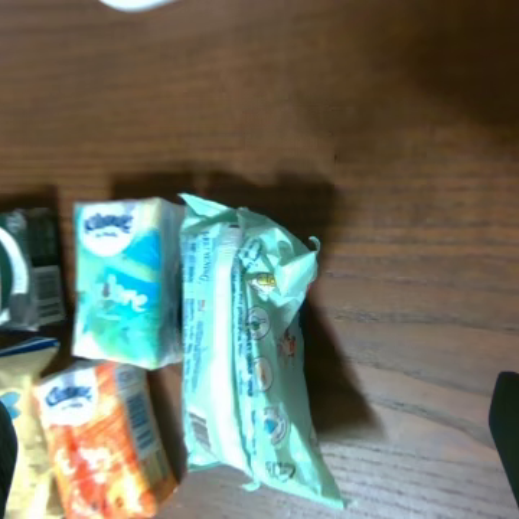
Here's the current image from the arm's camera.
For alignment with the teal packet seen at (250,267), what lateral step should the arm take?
0.4 cm right

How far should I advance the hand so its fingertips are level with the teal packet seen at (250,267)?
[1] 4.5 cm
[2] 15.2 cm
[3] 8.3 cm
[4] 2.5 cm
3

